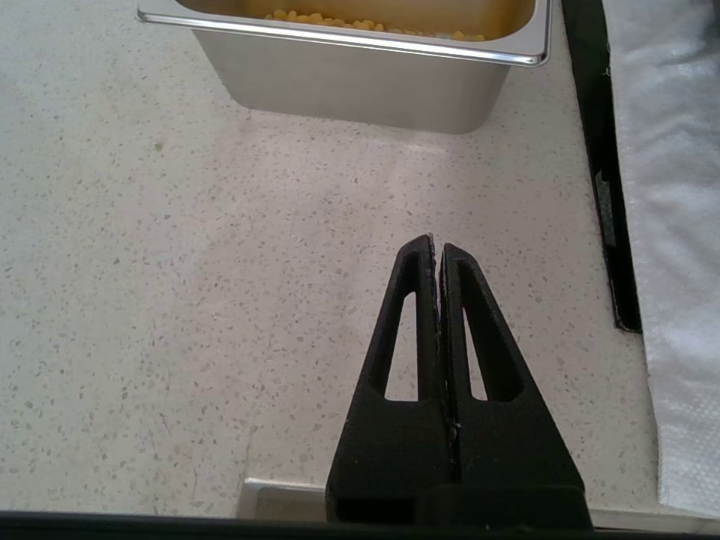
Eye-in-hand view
(1) Check: the tray at (352, 83) nearer than 10cm to camera?
Solution: no
(2) What's the distance to the spot at pixel (51, 187) from the camera position? Give it in cm. Leave out the unit.
Solution: 33.6
(3) Now determine: the spot at pixel (190, 133) or the spot at pixel (268, 266), which is farther from the camera?
Solution: spot at pixel (190, 133)
(4) Which is the far one, the spot at pixel (12, 434) or the spot at pixel (573, 118)?
Solution: spot at pixel (573, 118)
(5) Estimate the distance from the camera to the spot at pixel (354, 205). Give it in cm. Leave out the unit.
Solution: 31.6
(6) What is the depth value of the spot at pixel (509, 143)? Give it in cm. Leave out the unit.
Solution: 33.6
(7) How far from the tray at (352, 83) is the spot at pixel (509, 143)? Give it in cm. Leave out the unit.
Solution: 11.6
